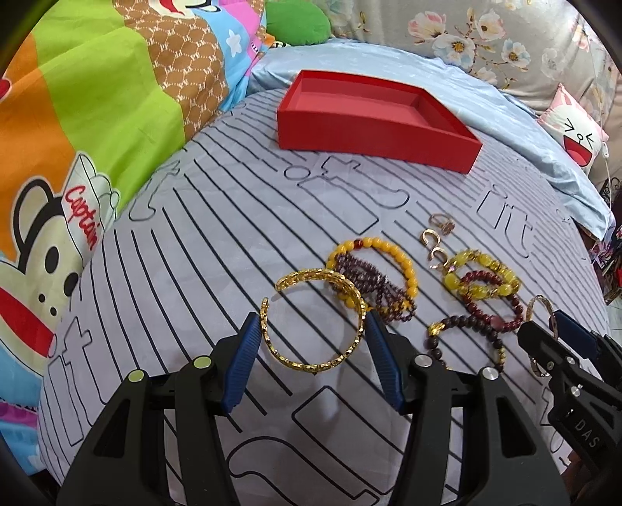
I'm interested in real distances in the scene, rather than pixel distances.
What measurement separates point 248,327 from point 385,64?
0.79 metres

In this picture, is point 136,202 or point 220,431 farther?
point 136,202

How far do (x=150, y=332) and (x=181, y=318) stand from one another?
1.03 inches

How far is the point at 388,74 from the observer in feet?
1.41

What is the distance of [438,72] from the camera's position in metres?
0.64

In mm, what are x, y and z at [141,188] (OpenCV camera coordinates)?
(-191, -73, 214)

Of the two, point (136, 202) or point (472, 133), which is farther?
point (472, 133)

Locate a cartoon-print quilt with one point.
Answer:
(78, 116)

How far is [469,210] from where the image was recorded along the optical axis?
0.21 meters

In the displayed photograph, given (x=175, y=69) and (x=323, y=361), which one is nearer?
(x=323, y=361)

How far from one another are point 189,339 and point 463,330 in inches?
7.30

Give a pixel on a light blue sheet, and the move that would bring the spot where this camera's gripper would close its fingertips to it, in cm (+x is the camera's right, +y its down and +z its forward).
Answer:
(388, 58), offset (29.2, -75.9, 50.7)

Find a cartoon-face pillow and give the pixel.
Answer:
(579,136)

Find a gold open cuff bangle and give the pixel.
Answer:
[306,368]

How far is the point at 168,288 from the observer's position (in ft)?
0.49

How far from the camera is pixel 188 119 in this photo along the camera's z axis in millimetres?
264

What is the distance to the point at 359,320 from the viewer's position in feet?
0.43

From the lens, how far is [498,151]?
0.32 metres

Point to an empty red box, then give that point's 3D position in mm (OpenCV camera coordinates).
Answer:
[373, 132], at (65, -127, 223)

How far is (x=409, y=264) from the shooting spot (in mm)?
162

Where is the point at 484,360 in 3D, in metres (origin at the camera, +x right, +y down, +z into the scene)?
(0.124, 0.076, 0.124)

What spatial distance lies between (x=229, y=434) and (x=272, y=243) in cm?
13.3
